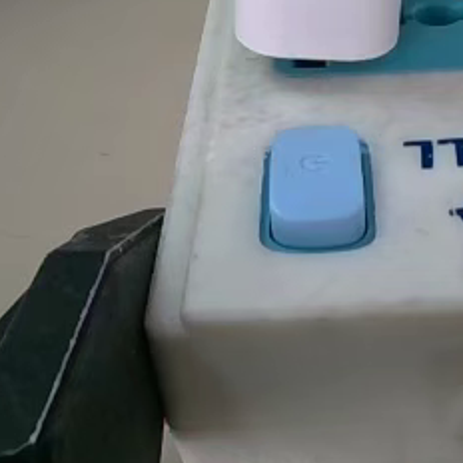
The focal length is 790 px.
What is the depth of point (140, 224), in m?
0.089
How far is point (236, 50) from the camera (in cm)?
11.6
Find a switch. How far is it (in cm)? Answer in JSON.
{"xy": [316, 192], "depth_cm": 8.9}
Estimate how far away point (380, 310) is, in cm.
8.0
